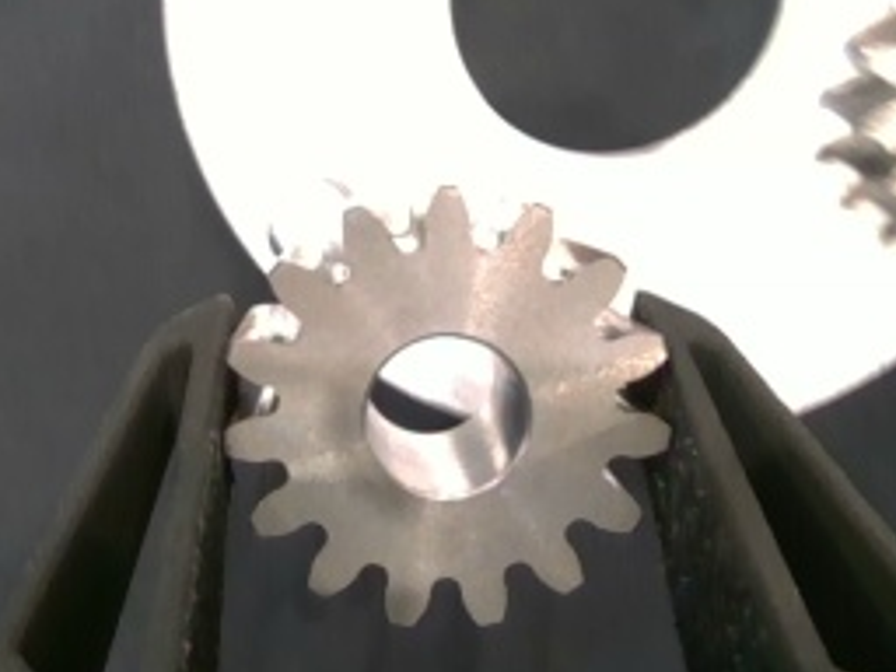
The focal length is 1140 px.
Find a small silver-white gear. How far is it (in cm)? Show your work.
Position in the image: (453, 313)
Endpoints: (448, 190), (448, 579)
Span in pixels = 579 - 190 = 389 px
Real span: about 3.7 cm
Depth = focal length * real span / span in pixels = 1140 * 3.7 / 389 = 10.8 cm
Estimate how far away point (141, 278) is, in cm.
19.4
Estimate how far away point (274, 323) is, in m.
0.108
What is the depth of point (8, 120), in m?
0.195
